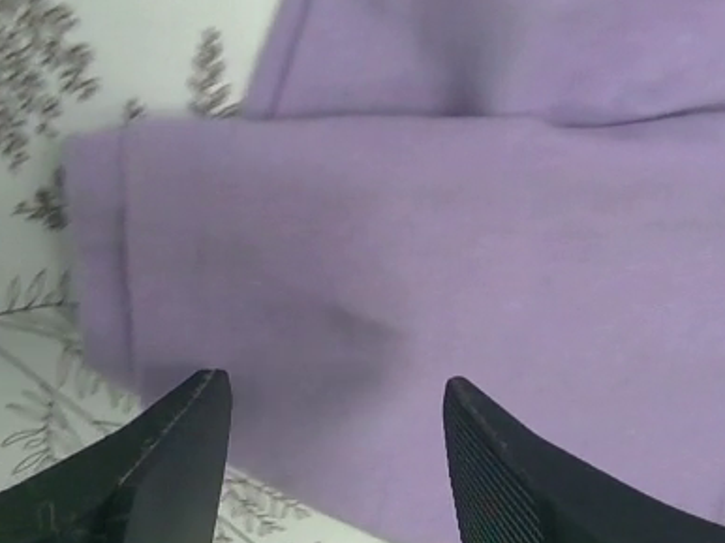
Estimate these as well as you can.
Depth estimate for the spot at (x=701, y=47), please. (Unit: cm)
17.5 centimetres
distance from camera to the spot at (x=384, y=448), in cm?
19.4 centimetres
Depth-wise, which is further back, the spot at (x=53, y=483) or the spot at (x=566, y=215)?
the spot at (x=566, y=215)
